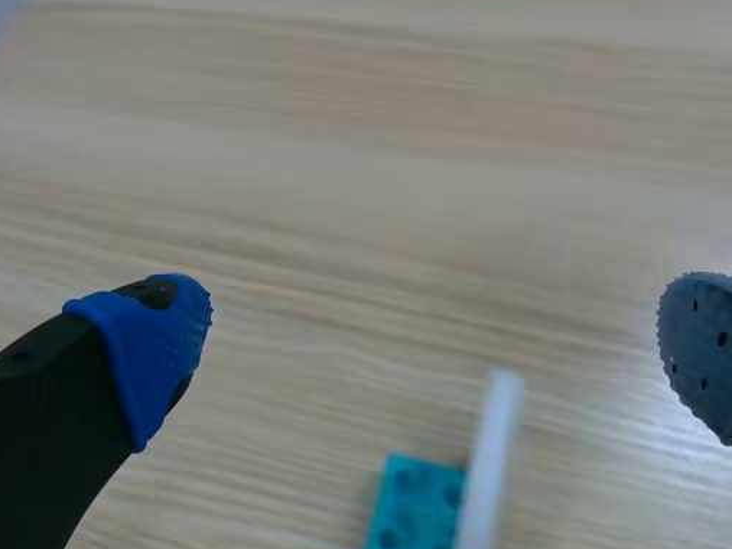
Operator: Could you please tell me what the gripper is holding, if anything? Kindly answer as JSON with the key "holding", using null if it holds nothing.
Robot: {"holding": null}
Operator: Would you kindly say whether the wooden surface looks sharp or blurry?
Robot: It looks blurry.
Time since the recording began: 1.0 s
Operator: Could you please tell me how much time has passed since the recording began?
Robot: 1.0 s
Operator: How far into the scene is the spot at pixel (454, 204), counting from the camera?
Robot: It's 240 millimetres away.
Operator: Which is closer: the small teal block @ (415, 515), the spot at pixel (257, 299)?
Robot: The small teal block @ (415, 515), it seems.
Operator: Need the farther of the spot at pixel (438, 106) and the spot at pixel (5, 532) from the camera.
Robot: Looks like the spot at pixel (438, 106).
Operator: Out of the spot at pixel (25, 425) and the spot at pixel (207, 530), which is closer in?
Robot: That's the spot at pixel (25, 425).
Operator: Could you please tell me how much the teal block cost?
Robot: Sorry, the photo can't show that.
